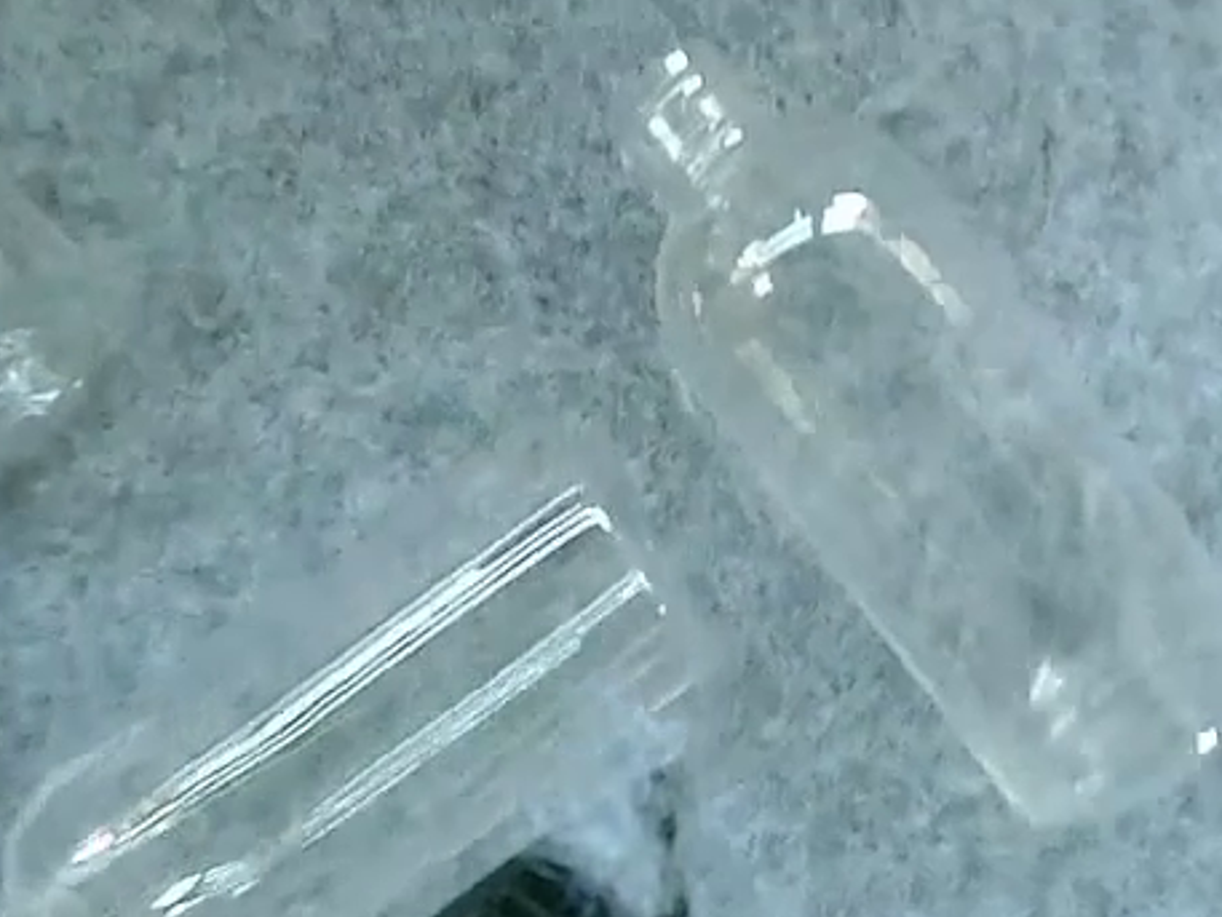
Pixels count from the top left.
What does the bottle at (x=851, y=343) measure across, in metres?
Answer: 0.050
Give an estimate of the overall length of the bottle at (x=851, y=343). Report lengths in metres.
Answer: 0.134
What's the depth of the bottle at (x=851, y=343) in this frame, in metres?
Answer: 0.184
